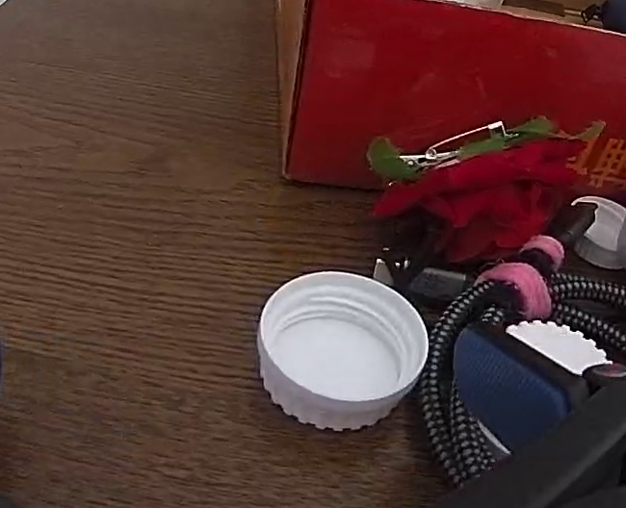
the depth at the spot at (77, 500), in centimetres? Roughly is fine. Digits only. 14
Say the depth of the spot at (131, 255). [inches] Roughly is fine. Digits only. 8
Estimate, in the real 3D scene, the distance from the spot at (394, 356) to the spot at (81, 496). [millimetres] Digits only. 80
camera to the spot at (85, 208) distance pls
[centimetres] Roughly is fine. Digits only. 22
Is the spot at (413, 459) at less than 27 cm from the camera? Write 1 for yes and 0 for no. 1
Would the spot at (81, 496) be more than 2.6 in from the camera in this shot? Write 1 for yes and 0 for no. 1
